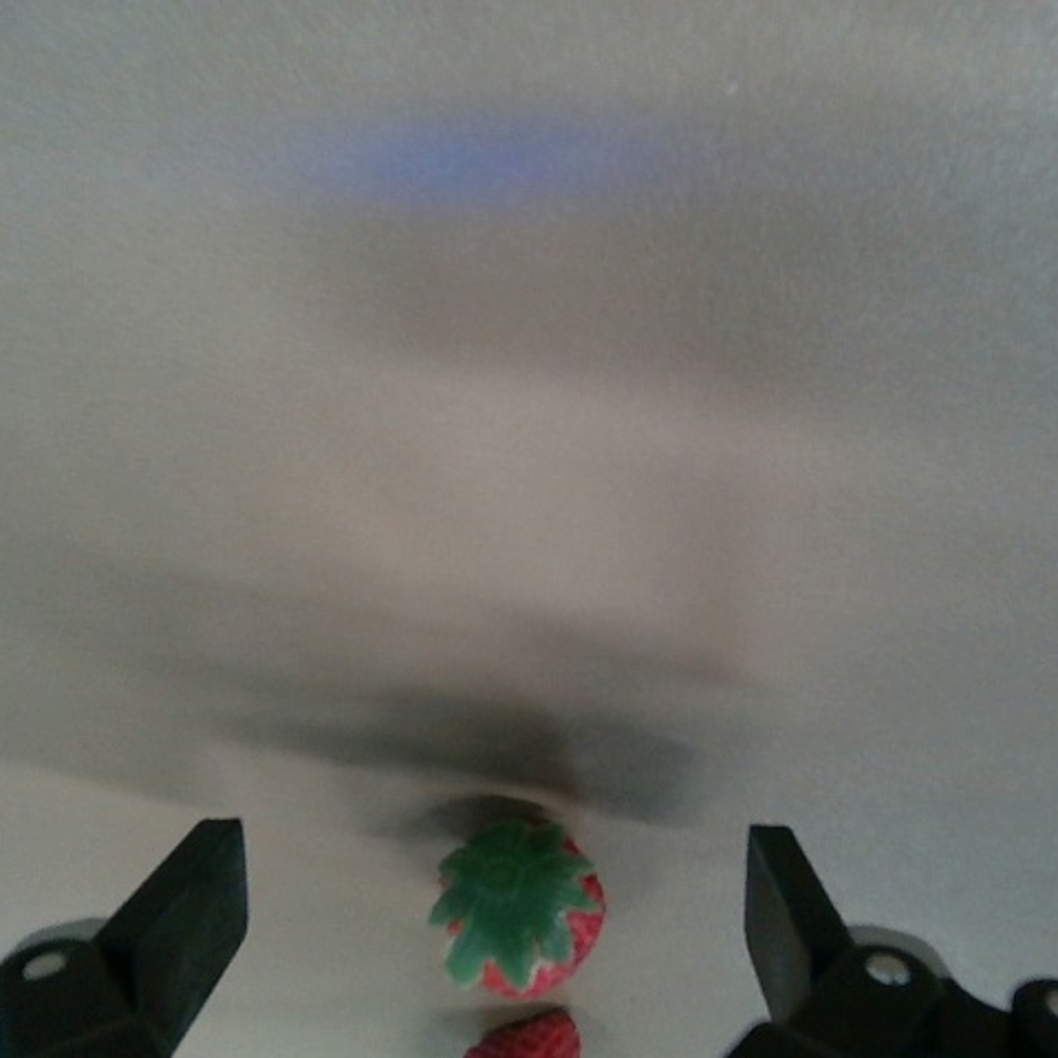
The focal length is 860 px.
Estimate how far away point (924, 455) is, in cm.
12.7
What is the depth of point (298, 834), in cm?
17.4
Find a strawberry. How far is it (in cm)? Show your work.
Location: (519, 904)
Edges: (447, 953), (589, 864)
Size in the image = √((589 − 447)² + (953 − 864)²) = 168 px
True size ≈ 3.0 cm
Distance from the camera = focal length × true size / size in the image = 860 × 3.0 / 168 = 15.4 cm
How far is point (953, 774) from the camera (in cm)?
15.8
